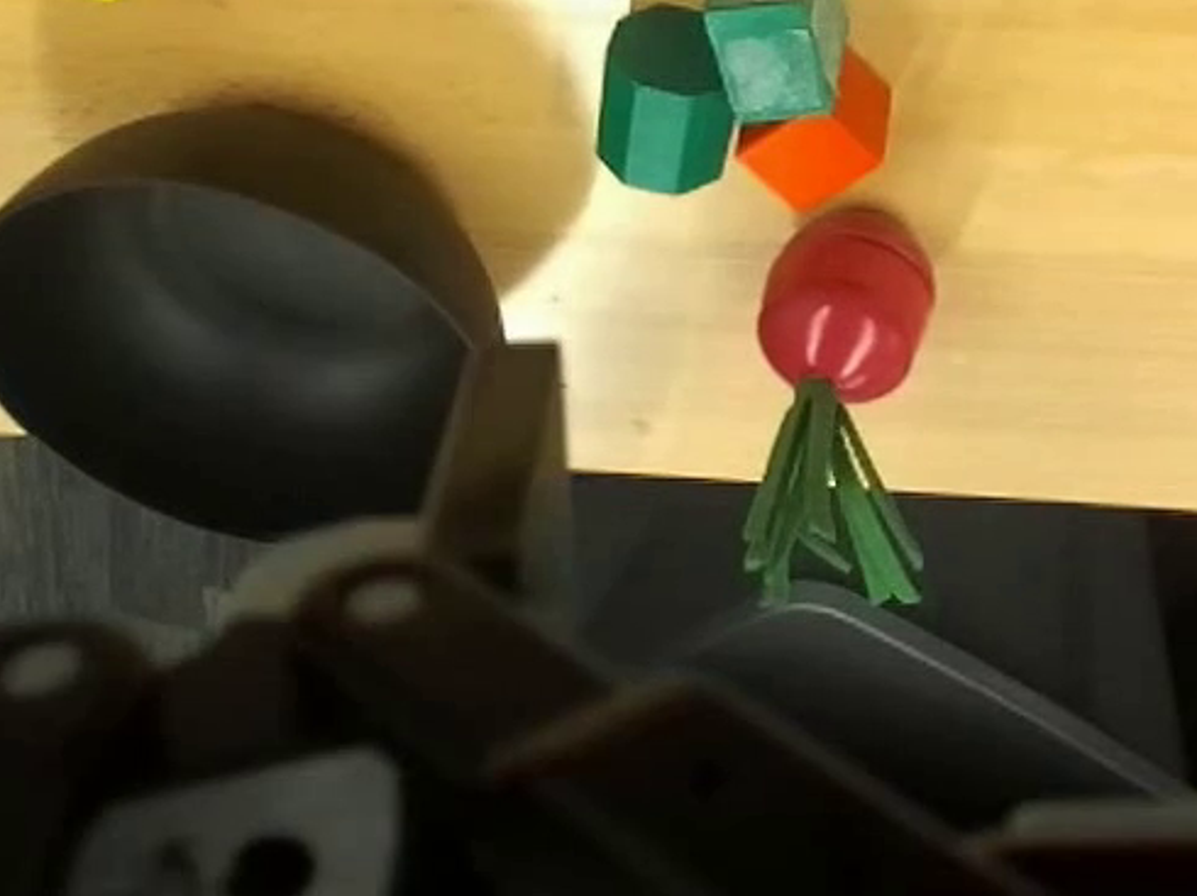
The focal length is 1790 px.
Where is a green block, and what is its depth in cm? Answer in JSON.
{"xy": [663, 101], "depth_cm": 48.1}
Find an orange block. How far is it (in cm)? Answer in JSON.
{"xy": [817, 133], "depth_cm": 49.1}
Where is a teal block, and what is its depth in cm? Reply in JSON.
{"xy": [775, 10], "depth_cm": 45.0}
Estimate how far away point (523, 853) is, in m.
0.094
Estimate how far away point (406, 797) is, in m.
0.109
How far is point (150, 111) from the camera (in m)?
0.568
